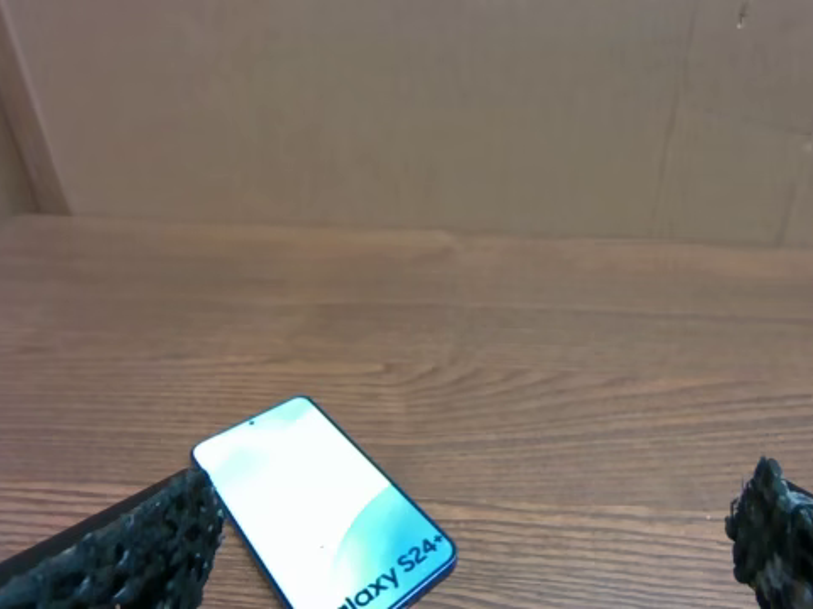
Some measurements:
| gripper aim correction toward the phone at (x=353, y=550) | 6 cm left; 15 cm down. |
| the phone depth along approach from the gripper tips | 11 cm. |
